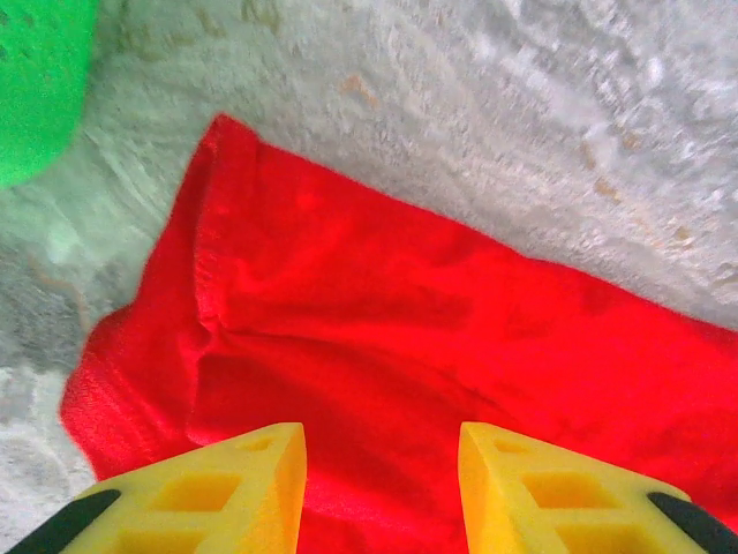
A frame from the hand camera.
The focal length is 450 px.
Which side of the fingers is the red cloth near (404, 299) on, and how far over? (Unit: meters)
right by 0.008 m

Looking down the gripper's axis, how far ahead of the tips is the red cloth near (404, 299)? (Unit: meters)
approximately 0.073 m

